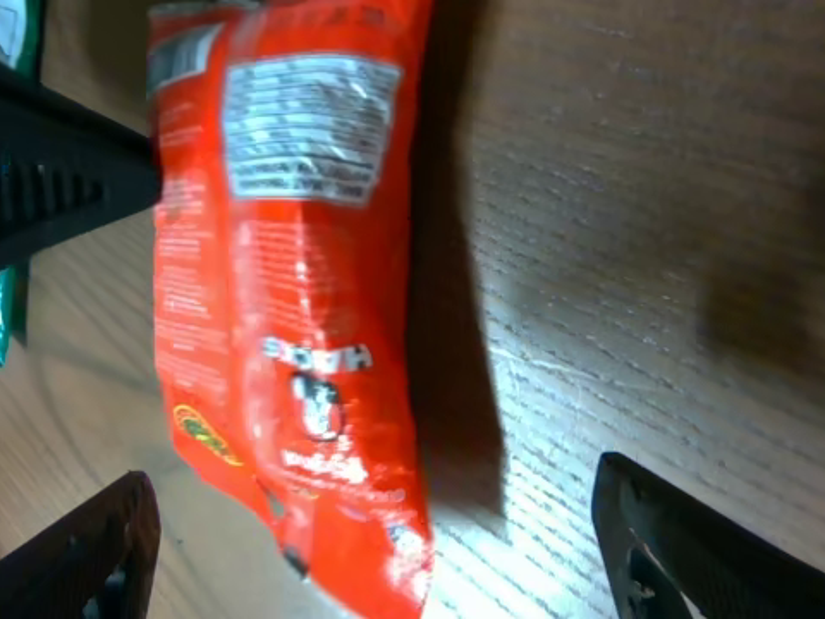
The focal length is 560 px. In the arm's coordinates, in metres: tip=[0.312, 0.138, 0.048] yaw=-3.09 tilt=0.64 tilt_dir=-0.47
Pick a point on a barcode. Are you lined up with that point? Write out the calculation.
Barcode: at (181, 54)
Going straight down, the gripper lands at: (488, 418)
Offset right in the image: about -0.072 m
Offset up in the image: about 0.094 m
Image right, in the arm's axes = (cos(yaw), sin(yaw)) = (cos(-3.09), sin(-3.09)) = (-0.999, -0.052)
Image up, in the arm's axes = (-sin(yaw), cos(yaw)) = (0.052, -0.999)
Move = offset right * image right + offset up * image up = -0.072 * (-0.999, -0.052) + 0.094 * (0.052, -0.999) = (0.077, -0.090) m
Target = tip + move = (0.312, 0.138) + (0.077, -0.090) = (0.389, 0.048) m
Length of the move = sqrt(0.077^2 + (-0.090)^2) = 0.118 m
Lined up (within 0.02 m)? 0.118 >= 0.02, so no
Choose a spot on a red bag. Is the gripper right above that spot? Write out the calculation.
Red bag: at (284, 79)
Going straight down, the gripper lands at: (488, 418)
Offset right in the image: about -0.033 m
Offset up in the image: about 0.080 m
Image right, in the arm's axes = (cos(yaw), sin(yaw)) = (cos(-3.09), sin(-3.09)) = (-0.999, -0.052)
Image up, in the arm's axes = (-sin(yaw), cos(yaw)) = (0.052, -0.999)
Move = offset right * image right + offset up * image up = -0.033 * (-0.999, -0.052) + 0.080 * (0.052, -0.999) = (0.037, -0.078) m
Target = tip + move = (0.312, 0.138) + (0.037, -0.078) = (0.349, 0.060) m
Length of the move = sqrt(0.037^2 + (-0.078)^2) = 0.086 m
Lined up (within 0.02 m)? 0.086 >= 0.02, so no
